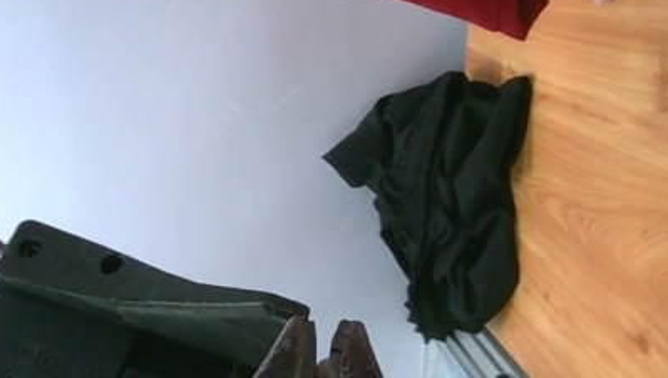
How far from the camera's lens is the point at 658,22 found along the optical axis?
0.45m

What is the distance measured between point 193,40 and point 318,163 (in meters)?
0.18

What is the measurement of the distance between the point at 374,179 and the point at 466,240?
140 mm

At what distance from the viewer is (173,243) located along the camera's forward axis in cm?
79.7

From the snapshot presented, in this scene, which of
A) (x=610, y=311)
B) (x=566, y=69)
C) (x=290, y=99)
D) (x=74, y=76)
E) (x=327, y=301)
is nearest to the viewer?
(x=610, y=311)

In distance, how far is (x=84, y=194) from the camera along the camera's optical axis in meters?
0.76

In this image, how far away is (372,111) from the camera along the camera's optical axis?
79.1 centimetres

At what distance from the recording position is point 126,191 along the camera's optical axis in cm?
76.9

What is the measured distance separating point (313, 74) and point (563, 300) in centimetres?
35.0

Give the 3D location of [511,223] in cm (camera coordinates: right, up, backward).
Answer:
(16.3, -3.2, -65.5)

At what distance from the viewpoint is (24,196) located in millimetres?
749

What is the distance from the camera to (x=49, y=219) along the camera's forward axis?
2.498 feet

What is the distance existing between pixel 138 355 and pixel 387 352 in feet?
2.29

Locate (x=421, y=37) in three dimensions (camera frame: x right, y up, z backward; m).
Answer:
(0.093, 0.159, -0.774)

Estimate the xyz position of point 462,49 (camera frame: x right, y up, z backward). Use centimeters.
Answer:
(14.1, 15.1, -79.2)

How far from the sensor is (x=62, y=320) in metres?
0.24

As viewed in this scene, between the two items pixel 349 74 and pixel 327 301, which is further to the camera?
pixel 327 301

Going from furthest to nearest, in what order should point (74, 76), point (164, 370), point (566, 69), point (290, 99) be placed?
point (290, 99) → point (74, 76) → point (566, 69) → point (164, 370)

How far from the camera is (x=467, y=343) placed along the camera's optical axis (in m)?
0.78

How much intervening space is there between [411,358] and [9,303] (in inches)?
28.66

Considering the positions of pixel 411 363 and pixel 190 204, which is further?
pixel 411 363

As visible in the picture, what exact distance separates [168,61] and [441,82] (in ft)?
0.89

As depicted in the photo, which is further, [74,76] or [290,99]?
[290,99]
